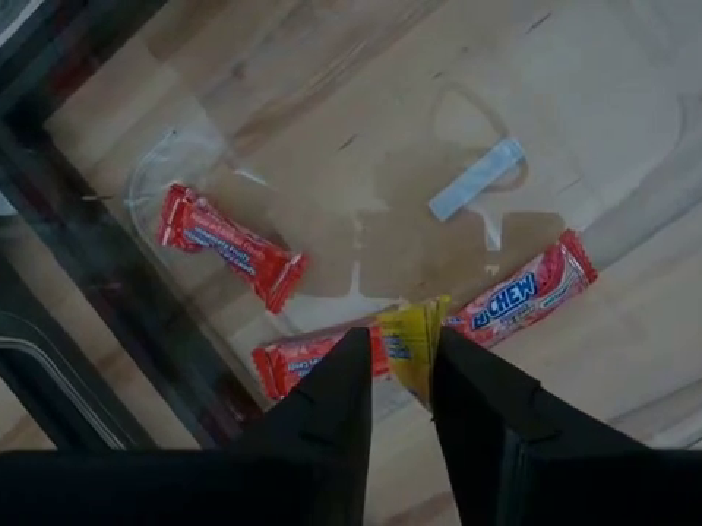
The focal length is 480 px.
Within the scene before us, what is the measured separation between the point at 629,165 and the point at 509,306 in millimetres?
65

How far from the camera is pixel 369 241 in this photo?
18.4 centimetres

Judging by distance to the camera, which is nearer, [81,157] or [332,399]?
[332,399]

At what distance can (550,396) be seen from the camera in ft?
0.232

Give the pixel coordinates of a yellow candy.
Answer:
(408, 344)

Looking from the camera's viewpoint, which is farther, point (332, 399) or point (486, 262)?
point (486, 262)

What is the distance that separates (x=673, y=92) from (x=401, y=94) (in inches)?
3.67

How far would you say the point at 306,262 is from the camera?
0.609 ft

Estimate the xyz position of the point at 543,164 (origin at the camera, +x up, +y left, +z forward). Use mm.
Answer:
(36, -70, 171)

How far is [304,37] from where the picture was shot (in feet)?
0.575

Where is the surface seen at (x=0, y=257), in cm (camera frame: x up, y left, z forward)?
(0.2, 14.7, 19.7)

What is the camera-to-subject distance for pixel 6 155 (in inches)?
6.96

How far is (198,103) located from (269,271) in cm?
7.2

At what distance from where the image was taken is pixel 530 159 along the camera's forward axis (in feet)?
0.563

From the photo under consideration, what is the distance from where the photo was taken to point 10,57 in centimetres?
17.2

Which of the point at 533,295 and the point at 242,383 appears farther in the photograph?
the point at 242,383

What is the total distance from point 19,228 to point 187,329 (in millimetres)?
80

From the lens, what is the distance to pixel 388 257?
18.4cm
